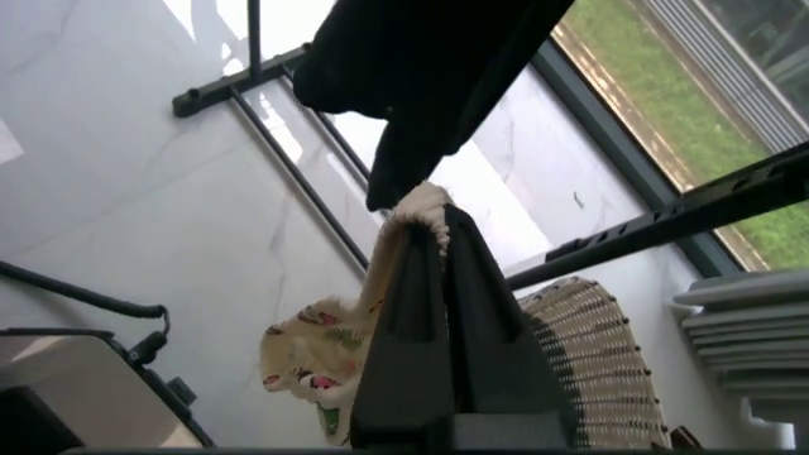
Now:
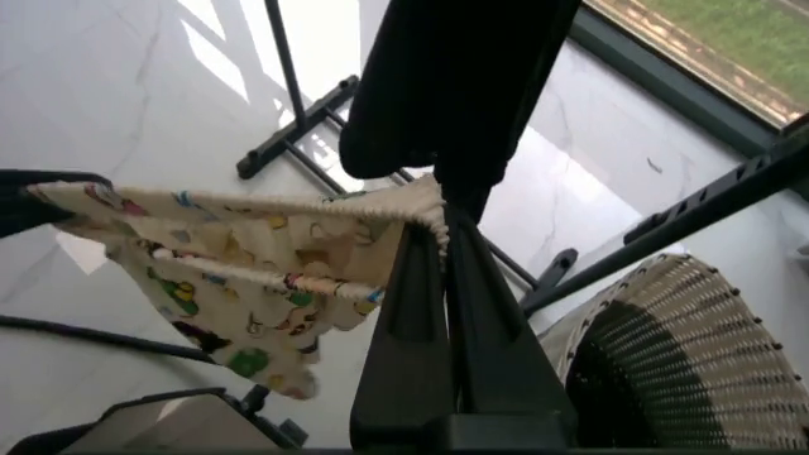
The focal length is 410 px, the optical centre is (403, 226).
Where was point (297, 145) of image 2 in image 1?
[244, 97]
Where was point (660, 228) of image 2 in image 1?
[580, 251]
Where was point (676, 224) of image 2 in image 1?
[595, 250]
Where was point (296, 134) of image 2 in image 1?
[246, 84]
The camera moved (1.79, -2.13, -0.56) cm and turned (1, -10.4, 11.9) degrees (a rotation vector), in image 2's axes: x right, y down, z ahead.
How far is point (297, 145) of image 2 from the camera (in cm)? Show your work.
In image 1: (244, 97)
Lens distortion: small
Corrected for the turn = (244, 97) rotated by (-1, 10.4, -11.9) degrees = (304, 138)
Shift in x = 304 - 297 = 7 px, too small to triangulate
Depth by eye ≈ 105.7 cm
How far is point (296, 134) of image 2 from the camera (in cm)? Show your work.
In image 1: (246, 84)
Lens distortion: small
Corrected for the turn = (246, 84) rotated by (-1, 10.4, -11.9) degrees = (304, 125)
Shift in y = 125 - 134 = -9 px, too small to triangulate
Depth by eye ≈ 104.9 cm
